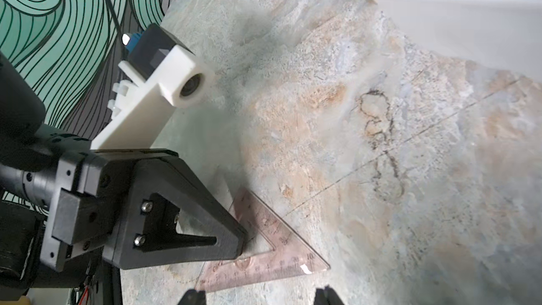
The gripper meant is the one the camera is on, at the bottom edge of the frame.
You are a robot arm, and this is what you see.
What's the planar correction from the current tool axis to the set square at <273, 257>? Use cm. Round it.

right 1 centimetre / down 4 centimetres

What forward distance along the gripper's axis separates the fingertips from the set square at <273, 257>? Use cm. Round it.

5 centimetres

